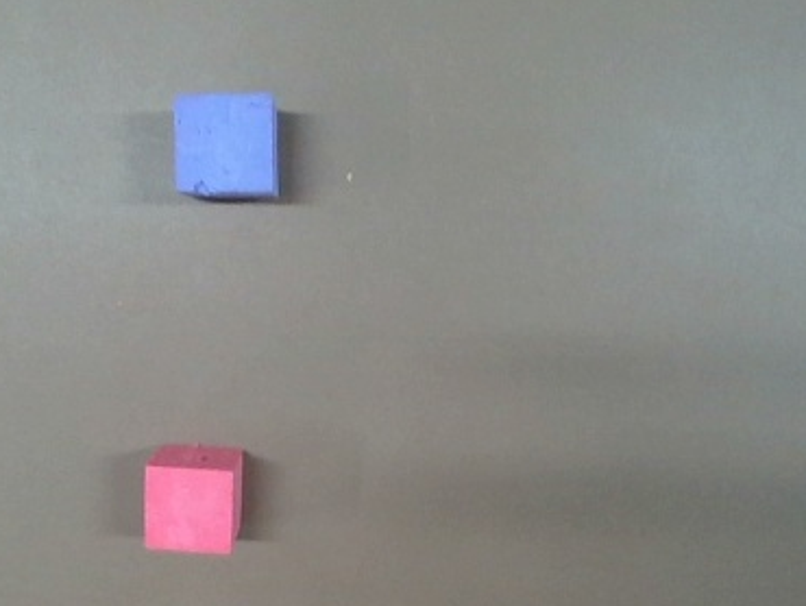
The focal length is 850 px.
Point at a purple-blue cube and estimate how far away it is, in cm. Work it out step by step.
Position in the image: (223, 144)
Endpoints: (226, 92), (226, 199)
Size in pixels = 199 - 92 = 107 px
Actual size: about 6.4 cm
Distance from the camera = focal length * actual size / size in pixels = 850 * 6.4 / 107 = 50.8 cm
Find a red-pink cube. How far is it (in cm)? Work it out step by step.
Position in the image: (192, 498)
Endpoints: (144, 500), (242, 500)
Size in pixels = 242 - 144 = 98 px
Actual size: about 6.6 cm
Distance from the camera = focal length * actual size / size in pixels = 850 * 6.6 / 98 = 57.2 cm
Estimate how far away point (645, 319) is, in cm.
59.0
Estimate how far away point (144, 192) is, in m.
0.587
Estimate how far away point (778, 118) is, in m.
0.560
